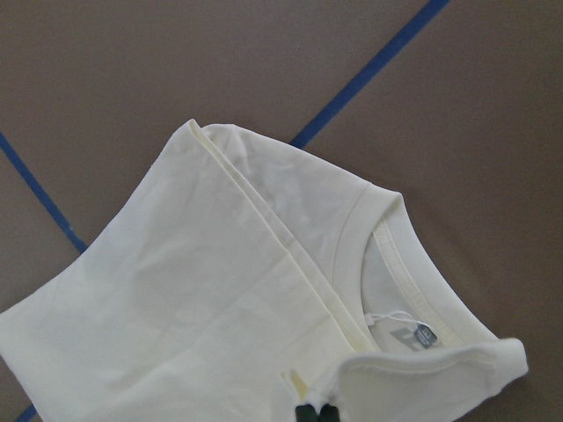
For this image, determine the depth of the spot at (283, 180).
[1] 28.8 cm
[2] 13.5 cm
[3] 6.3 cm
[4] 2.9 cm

[1] 28.8 cm

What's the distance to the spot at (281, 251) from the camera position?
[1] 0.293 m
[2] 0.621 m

[1] 0.293 m

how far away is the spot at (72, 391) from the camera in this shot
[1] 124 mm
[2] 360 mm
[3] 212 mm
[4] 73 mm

[2] 360 mm

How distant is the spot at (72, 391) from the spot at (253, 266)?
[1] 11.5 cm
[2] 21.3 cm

[2] 21.3 cm

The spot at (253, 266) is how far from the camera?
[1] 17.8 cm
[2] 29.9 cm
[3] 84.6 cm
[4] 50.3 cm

[2] 29.9 cm

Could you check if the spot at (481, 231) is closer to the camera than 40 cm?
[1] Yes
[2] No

[1] Yes

